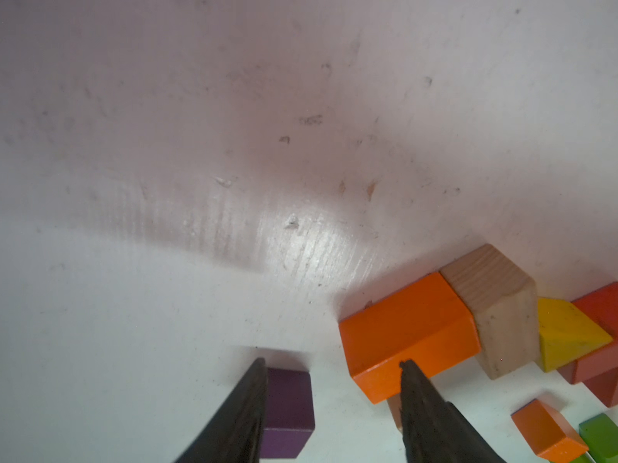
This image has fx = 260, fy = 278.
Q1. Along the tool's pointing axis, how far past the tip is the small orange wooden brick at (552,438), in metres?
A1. Approx. 0.054 metres

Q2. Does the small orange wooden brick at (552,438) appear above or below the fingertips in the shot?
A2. Below

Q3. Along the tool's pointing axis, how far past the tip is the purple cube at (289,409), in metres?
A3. Approx. 0.018 metres

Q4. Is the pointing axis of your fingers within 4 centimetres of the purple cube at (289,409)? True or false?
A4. False

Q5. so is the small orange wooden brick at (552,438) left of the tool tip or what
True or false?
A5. False

